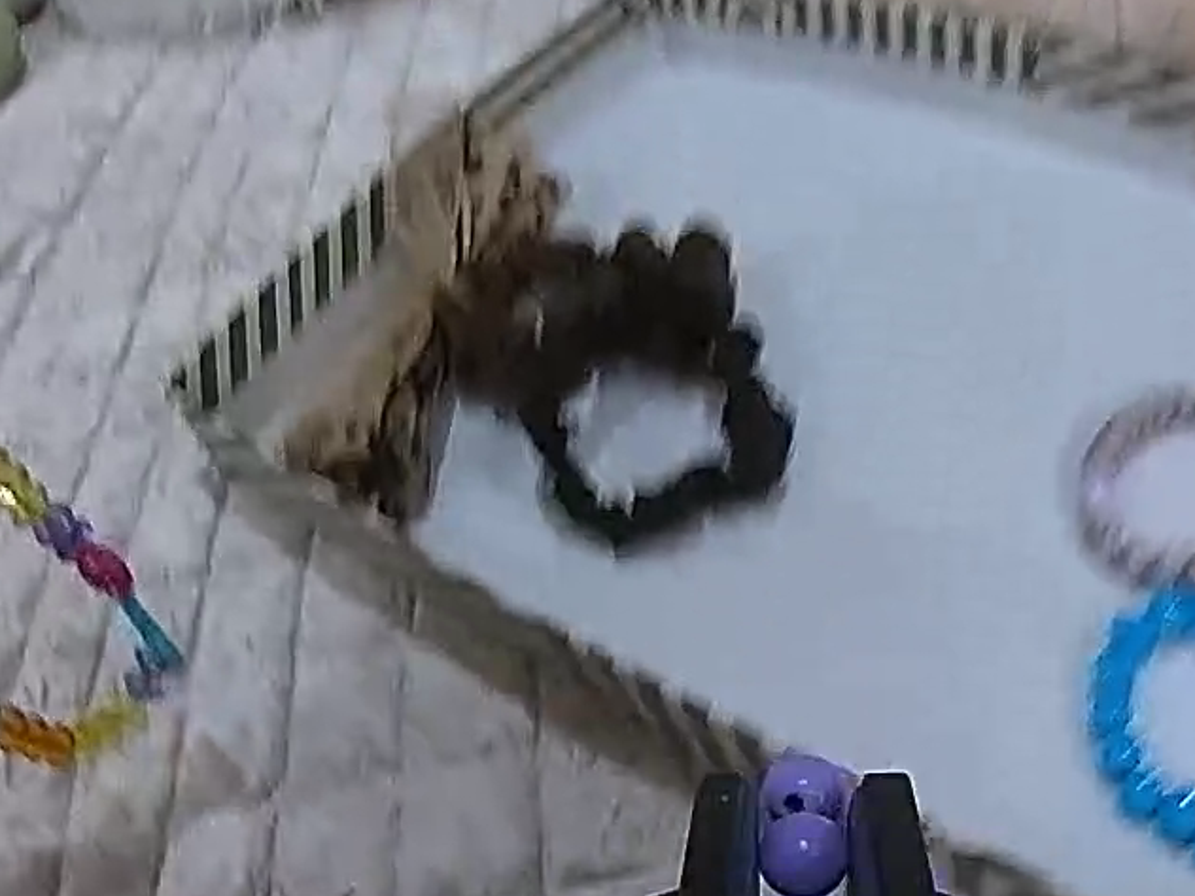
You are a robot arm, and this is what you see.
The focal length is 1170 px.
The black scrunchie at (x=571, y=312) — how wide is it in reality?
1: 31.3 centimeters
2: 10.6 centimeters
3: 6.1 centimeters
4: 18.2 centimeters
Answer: 3
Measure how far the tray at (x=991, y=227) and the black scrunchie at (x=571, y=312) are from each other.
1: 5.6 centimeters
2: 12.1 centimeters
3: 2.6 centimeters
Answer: 2
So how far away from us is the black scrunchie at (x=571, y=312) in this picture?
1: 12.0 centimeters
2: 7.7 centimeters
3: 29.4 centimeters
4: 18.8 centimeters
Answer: 3
